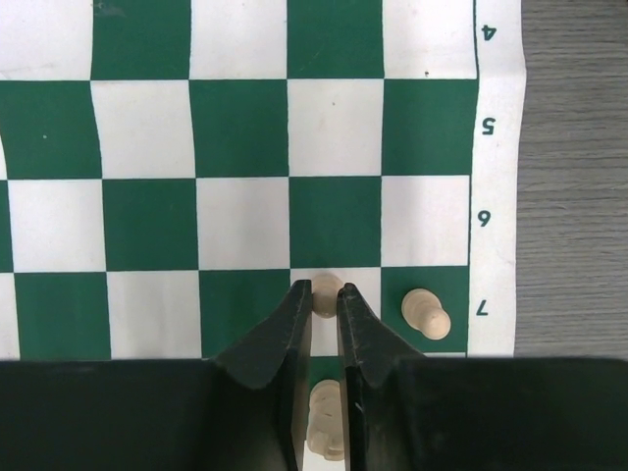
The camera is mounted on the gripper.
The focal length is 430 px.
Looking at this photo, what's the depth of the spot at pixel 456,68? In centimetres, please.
About 16.5 centimetres
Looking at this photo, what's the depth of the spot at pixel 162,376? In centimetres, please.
About 3.4 centimetres
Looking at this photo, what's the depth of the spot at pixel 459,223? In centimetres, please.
About 17.1 centimetres
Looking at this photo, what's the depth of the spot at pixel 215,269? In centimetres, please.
About 17.3 centimetres
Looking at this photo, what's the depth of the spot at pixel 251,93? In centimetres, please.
About 16.7 centimetres
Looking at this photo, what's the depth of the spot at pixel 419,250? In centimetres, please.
About 17.2 centimetres
